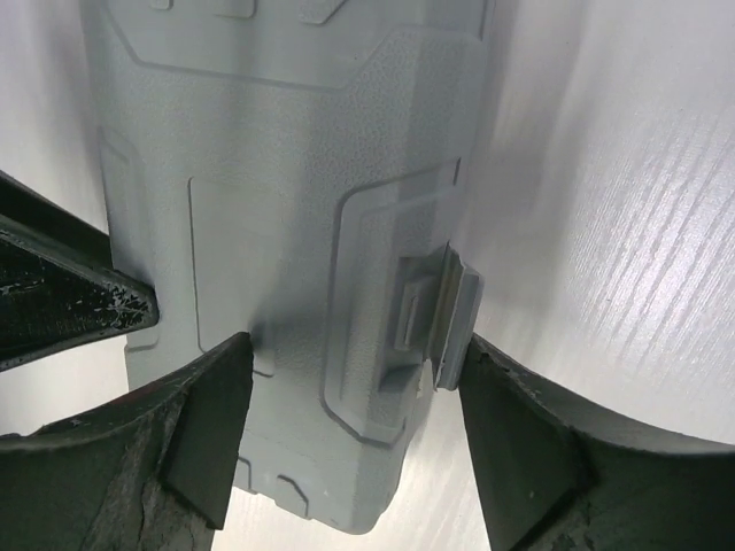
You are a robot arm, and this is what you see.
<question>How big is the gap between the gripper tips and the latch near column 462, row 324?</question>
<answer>Looks like 3.9 cm.</answer>
